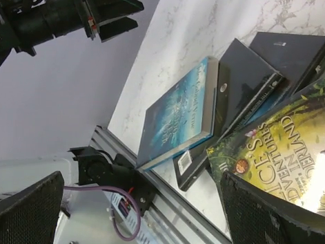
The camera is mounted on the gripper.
- Must the end effector translate rightward to align with the green-gold book located at <301, 143>? True or false?
= true
- How far forward of the tool tip is the green-gold book located at <301, 143>, along the tool axis in cm?
= 8.0
